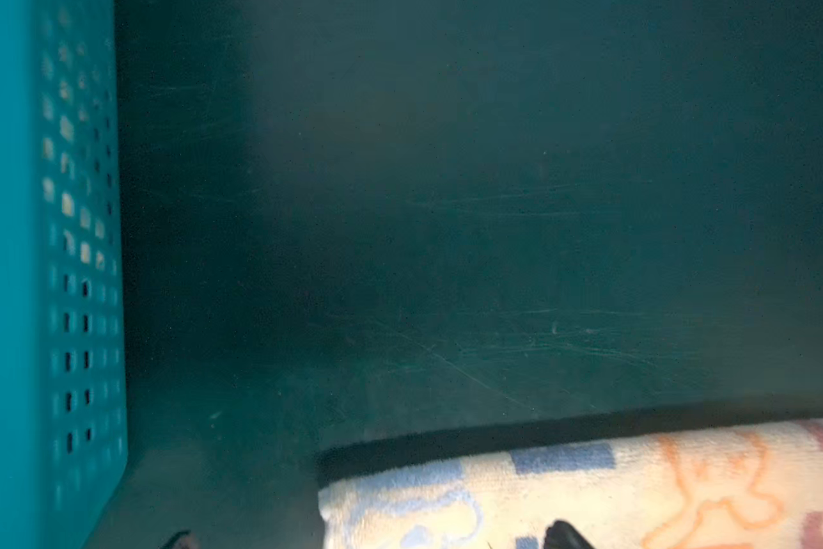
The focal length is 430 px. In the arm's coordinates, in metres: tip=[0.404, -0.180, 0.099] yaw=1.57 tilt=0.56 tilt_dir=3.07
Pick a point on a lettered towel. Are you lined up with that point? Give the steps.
Lettered towel: pixel (778, 530)
Going straight down, the gripper lands at: (354, 446)
Error right in the image ≈ 0.182 m
Error up in the image ≈ -0.035 m
Image right, in the arm's axes = (cos(yaw), sin(yaw)) = (cos(1.57), sin(1.57)) = (0.001, 1.000)
Image up, in the arm's axes = (-sin(yaw), cos(yaw)) = (-1.000, 0.001)
Move = error right × image right + error up × image up = 0.182 × (0.001, 1.000) + (-0.035) × (-1.000, 0.001) = (0.035, 0.182) m
Goal = tip + move = (0.404, -0.180) + (0.035, 0.182) = (0.439, 0.002) m
Length of the move = √(0.035² + 0.182²) = 0.185 m
Lined up (within 0.02 m)? 0.185 ≥ 0.02, so no
